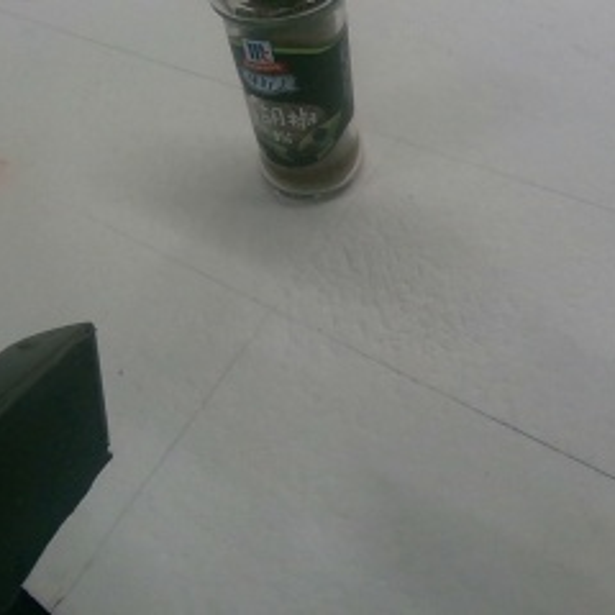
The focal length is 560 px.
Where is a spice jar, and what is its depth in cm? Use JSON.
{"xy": [285, 32], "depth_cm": 15.6}
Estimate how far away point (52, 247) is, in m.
0.221
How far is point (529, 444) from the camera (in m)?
0.161
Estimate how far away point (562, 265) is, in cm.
19.1
